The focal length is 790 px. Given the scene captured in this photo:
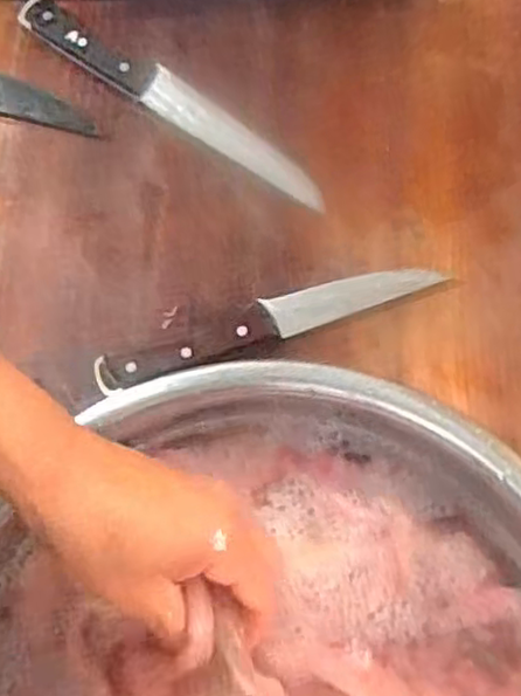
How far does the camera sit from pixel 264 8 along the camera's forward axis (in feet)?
2.28

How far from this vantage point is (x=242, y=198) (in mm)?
632

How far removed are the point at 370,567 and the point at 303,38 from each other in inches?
18.34

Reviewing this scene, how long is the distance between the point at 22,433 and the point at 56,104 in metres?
0.41

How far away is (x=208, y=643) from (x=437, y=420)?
179 mm

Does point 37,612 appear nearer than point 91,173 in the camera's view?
Yes

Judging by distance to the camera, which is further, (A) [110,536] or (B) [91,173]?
(B) [91,173]

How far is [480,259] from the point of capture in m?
0.61

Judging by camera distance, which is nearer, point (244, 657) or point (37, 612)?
point (244, 657)

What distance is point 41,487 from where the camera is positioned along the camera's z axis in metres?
0.32

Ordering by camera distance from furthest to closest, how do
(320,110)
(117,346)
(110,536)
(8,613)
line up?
(320,110)
(117,346)
(8,613)
(110,536)

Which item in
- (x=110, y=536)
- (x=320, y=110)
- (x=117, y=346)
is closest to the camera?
(x=110, y=536)

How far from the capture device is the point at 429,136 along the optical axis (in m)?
0.66

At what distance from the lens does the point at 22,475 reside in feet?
1.05

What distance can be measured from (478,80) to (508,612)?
1.470 feet

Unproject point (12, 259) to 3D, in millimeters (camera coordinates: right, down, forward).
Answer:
(-191, -69, 608)

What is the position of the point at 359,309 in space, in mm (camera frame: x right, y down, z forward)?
(73, -29, 582)

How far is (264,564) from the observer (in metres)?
0.36

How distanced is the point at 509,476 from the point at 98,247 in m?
0.35

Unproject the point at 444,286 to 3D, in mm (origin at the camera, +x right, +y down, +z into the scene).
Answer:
(142, -48, 608)

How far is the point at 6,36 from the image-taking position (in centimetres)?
66.6

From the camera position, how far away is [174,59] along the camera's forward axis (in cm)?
68.2

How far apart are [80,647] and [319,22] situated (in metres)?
0.54
